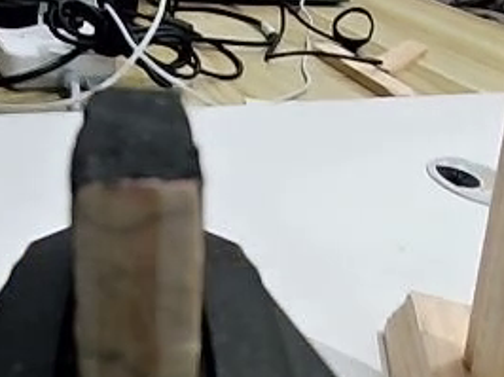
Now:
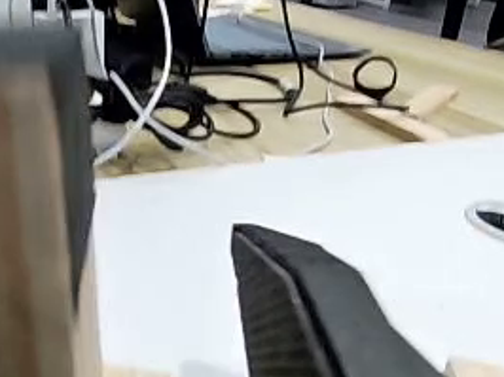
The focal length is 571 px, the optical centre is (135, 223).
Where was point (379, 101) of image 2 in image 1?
[355, 52]
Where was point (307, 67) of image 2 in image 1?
[289, 11]
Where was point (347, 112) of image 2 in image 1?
[324, 61]
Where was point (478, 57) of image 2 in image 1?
[450, 17]
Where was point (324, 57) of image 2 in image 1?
[305, 2]
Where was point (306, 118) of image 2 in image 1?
[285, 64]
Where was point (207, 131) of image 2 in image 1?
[194, 70]
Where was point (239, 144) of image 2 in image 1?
[223, 86]
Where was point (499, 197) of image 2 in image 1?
[458, 155]
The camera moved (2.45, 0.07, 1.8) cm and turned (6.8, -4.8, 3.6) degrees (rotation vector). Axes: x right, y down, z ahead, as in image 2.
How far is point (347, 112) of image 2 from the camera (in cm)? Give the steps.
Same point in image 1: (324, 61)
Lens distortion: small
With the camera's turn undone = (324, 61) rotated by (-6.8, 4.8, -3.6) degrees = (364, 115)
Disparity in x = 364 - 347 = 17 px
Pixels from centre = 364 - 135 = 229 px
Depth = (focal length * move right - pixels from centre * move ahead) / disparity = (571 * 2.45 - 229 * 1.8) / 17 = (1398.95 - 412.2) / 17 = 986.75 / 17 = 58.0 cm
